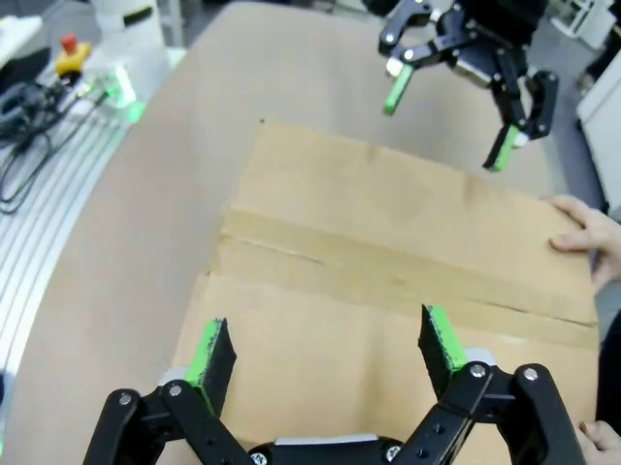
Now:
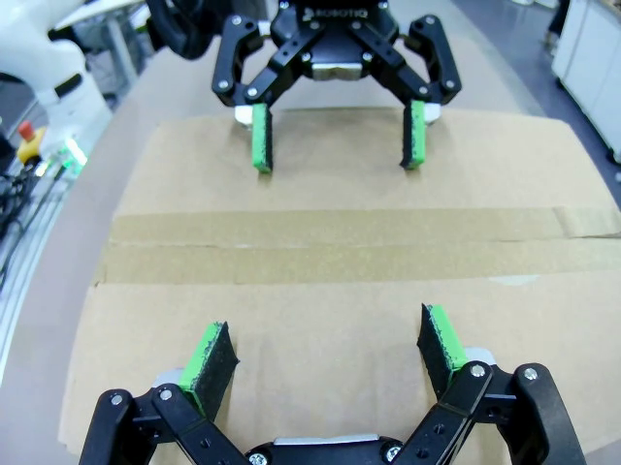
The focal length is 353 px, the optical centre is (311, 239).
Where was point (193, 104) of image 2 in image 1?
[263, 77]
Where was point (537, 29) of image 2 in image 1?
[574, 65]
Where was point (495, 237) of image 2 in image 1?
[504, 301]
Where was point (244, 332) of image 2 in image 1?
[329, 332]
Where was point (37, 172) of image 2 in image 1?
[77, 91]
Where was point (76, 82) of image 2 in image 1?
[145, 15]
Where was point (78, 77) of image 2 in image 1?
[149, 10]
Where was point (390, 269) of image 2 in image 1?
hidden
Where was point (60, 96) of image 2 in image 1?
[126, 25]
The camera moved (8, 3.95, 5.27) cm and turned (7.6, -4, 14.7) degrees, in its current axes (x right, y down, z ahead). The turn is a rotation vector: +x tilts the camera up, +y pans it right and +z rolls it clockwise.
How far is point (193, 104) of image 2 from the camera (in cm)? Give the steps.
In image 1: (263, 77)
Lens distortion: too large to triangulate
Depth by eye ≈ 45.4 cm
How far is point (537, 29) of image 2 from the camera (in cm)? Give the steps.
In image 1: (574, 65)
Lens distortion: too large to triangulate
Depth by eye ≈ 236.4 cm
